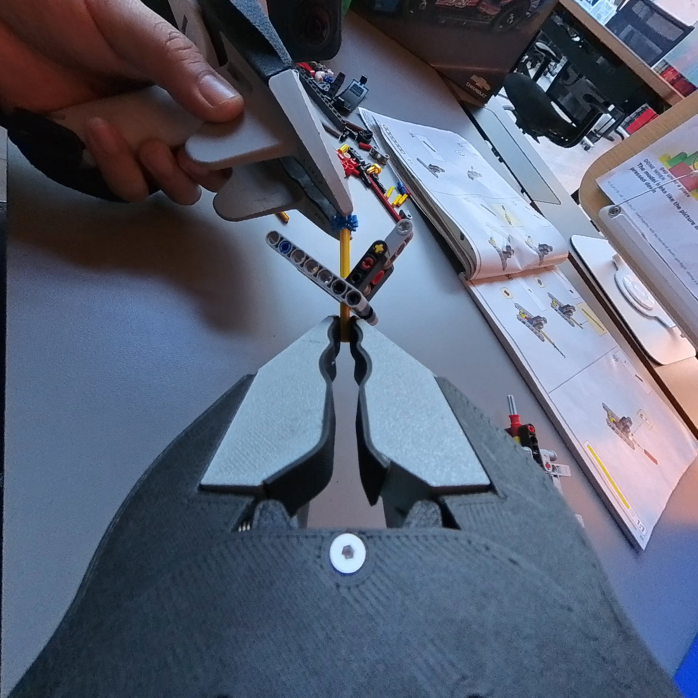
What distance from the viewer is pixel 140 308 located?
16.9 centimetres

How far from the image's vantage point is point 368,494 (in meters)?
0.17

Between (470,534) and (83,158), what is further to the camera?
(83,158)

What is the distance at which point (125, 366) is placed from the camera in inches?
6.03

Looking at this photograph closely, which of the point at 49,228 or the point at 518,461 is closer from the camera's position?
the point at 518,461

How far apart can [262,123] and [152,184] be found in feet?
0.29

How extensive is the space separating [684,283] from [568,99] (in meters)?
2.45

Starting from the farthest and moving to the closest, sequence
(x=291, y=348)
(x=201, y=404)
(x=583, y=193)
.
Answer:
(x=583, y=193)
(x=201, y=404)
(x=291, y=348)

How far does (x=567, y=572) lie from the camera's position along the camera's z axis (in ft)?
0.17

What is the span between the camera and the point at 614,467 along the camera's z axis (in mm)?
267

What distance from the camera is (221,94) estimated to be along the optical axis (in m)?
0.13

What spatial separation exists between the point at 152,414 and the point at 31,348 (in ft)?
0.20

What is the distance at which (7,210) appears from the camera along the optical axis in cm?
16.3

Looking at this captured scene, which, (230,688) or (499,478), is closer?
(230,688)

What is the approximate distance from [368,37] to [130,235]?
0.59 metres

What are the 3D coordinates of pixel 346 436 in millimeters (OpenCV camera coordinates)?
(-2, 54, 185)

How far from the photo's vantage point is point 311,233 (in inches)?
9.86

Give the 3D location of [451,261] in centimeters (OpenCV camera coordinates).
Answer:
(10.8, -9.1, 31.6)

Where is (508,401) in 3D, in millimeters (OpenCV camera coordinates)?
(124, 41, 234)

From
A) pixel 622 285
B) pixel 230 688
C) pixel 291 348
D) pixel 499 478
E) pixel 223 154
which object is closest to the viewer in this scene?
pixel 230 688

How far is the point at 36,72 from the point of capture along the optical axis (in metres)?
0.13

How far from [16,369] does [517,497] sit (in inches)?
7.94

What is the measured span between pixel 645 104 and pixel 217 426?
2.10 metres
